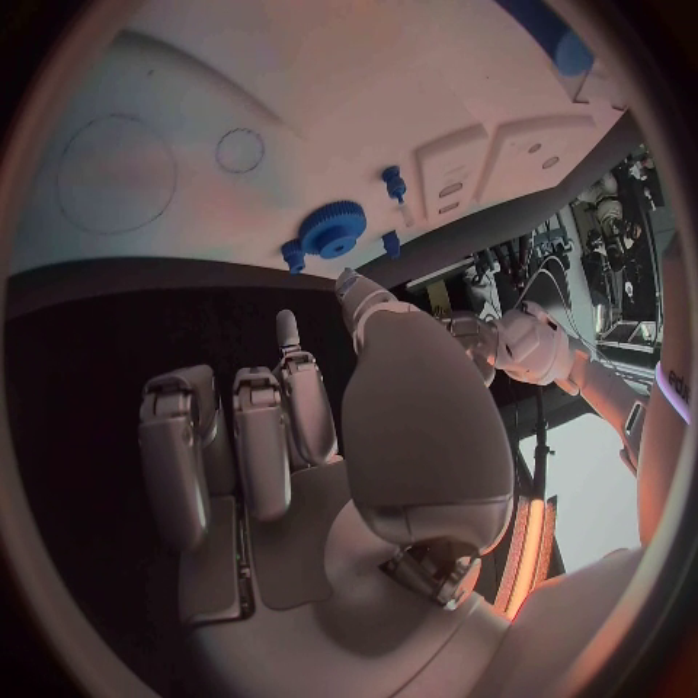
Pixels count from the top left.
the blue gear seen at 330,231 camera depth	149mm
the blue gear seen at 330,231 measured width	56mm
